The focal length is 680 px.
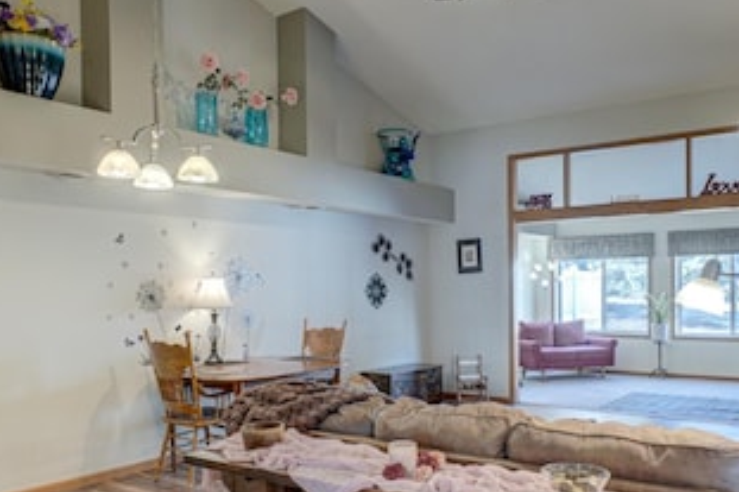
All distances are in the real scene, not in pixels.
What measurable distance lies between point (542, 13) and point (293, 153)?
237 cm

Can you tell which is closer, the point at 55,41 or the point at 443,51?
the point at 55,41

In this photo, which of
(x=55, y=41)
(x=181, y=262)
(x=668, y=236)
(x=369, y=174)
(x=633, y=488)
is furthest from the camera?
(x=668, y=236)

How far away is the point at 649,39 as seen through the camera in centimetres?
553

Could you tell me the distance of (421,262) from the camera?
26.7ft

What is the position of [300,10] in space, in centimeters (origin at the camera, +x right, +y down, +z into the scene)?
(-57, -204, 629)

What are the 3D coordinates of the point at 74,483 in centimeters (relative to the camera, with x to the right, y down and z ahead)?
(-202, 166, 484)

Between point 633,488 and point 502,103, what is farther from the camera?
point 502,103

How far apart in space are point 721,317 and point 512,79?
5.67 metres

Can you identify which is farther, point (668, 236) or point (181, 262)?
point (668, 236)

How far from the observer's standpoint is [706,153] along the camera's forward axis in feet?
20.6

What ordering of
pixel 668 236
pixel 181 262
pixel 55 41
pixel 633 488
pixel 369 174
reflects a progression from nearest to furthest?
pixel 633 488 < pixel 55 41 < pixel 181 262 < pixel 369 174 < pixel 668 236

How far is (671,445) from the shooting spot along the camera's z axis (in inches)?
74.2

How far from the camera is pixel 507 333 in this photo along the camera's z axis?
7424mm

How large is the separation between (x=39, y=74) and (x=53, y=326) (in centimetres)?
165

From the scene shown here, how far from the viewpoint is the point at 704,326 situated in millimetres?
9810

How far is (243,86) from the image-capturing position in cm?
589

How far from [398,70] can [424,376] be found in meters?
3.18

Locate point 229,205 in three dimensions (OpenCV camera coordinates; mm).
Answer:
(-1166, -322, 6039)

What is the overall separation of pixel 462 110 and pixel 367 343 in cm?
272

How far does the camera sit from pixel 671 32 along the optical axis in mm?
5383

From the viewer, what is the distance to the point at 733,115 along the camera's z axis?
5.99m

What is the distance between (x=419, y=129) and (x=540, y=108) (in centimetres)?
152
